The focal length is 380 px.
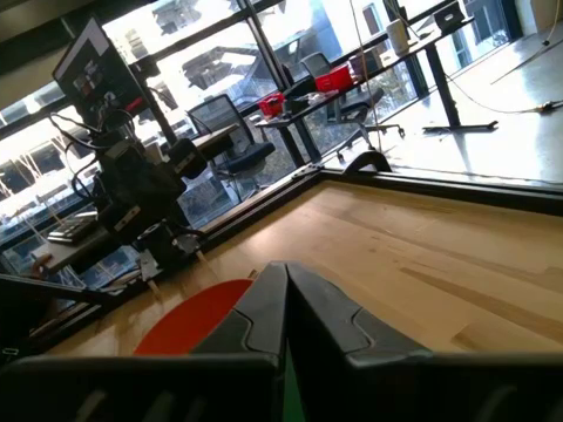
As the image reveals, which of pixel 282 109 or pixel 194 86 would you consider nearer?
pixel 282 109

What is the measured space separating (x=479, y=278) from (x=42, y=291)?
704 millimetres

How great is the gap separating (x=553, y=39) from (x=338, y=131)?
8.437ft

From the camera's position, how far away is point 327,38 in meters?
3.787

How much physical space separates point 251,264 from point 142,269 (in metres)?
0.267

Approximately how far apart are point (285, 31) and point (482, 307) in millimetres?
3729

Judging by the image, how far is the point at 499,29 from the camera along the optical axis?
453.0cm

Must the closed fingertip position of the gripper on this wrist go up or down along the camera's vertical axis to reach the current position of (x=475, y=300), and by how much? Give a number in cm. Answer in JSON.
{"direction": "down", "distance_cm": 6.2}

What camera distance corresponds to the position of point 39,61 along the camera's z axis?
2955 mm

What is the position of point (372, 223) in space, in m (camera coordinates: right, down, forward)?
(0.131, 0.018, 0.568)

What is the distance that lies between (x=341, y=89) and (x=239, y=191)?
50.23 inches

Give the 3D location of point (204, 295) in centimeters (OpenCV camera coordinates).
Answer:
(-8.9, 9.7, 43.3)

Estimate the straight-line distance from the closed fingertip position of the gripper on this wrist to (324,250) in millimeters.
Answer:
458

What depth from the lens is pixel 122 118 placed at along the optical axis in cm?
125.3

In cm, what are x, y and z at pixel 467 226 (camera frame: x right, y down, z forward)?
(21.6, 1.8, 46.2)

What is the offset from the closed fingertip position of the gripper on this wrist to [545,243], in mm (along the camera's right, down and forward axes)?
(249, 12, 272)

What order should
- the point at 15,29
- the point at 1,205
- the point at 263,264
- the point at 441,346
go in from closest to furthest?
the point at 441,346 → the point at 263,264 → the point at 15,29 → the point at 1,205

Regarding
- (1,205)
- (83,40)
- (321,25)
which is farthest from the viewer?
(321,25)

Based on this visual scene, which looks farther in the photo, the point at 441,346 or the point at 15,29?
the point at 15,29

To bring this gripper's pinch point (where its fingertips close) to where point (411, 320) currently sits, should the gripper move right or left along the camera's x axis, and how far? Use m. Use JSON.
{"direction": "right", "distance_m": 0.117}

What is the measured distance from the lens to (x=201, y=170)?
627 mm

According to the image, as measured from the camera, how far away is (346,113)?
3.663 m

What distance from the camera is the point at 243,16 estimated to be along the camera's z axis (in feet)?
11.494

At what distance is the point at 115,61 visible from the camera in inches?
46.87

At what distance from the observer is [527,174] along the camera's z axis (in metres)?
2.288

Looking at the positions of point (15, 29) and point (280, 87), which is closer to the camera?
point (15, 29)

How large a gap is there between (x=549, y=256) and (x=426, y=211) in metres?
0.178
